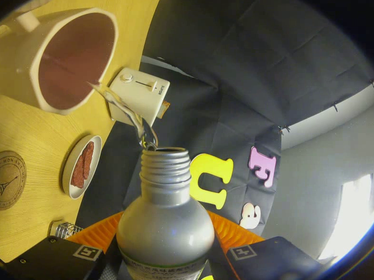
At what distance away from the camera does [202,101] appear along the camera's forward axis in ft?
3.210

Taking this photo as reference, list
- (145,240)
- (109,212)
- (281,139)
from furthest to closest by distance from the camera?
(281,139), (109,212), (145,240)

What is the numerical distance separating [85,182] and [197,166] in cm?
55.1

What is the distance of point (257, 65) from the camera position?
0.899 meters

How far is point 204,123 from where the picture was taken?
0.913 m

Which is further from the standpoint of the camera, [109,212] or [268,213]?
[268,213]

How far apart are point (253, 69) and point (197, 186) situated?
3.146ft

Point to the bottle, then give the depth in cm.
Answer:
(165, 231), 7.1 cm

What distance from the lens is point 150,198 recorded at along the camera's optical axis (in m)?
0.082

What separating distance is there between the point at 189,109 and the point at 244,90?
532mm

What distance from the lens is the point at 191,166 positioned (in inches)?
30.66

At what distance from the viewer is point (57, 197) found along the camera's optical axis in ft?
0.783

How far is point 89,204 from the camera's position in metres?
0.513

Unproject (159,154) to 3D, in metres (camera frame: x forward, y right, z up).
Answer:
(0.082, -0.014, -0.009)

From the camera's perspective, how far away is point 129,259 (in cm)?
6.7

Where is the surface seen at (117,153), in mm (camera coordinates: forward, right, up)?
(637, -303, -65)

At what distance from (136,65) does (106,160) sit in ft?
1.577

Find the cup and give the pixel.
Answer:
[45,59]
